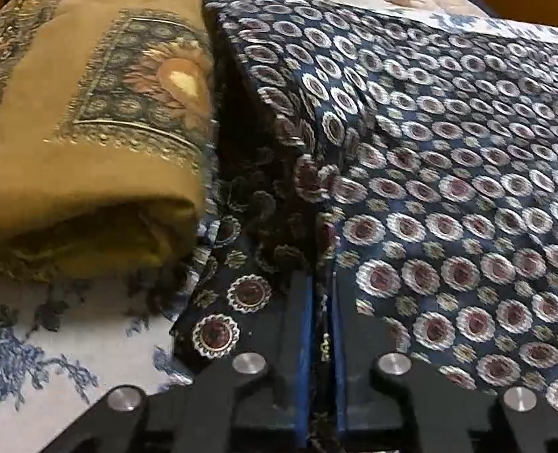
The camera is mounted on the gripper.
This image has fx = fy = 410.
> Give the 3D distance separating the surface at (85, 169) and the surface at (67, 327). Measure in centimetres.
7.0 centimetres
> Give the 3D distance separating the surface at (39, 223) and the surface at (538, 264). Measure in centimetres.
21.0 centimetres
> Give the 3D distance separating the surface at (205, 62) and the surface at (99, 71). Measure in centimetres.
5.4 centimetres
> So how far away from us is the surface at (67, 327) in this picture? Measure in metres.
0.148 metres
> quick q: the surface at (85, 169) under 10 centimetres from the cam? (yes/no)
no
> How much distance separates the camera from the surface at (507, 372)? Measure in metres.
0.136 metres
